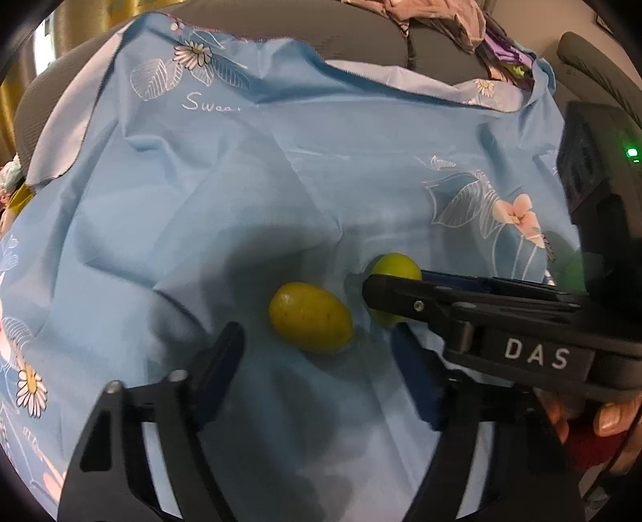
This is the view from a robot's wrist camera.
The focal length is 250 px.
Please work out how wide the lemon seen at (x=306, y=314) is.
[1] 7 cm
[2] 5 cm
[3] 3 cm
3
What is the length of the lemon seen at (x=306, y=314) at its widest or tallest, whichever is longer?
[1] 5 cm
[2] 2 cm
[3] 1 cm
1
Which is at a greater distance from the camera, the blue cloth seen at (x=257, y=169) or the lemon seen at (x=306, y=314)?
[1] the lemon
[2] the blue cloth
2
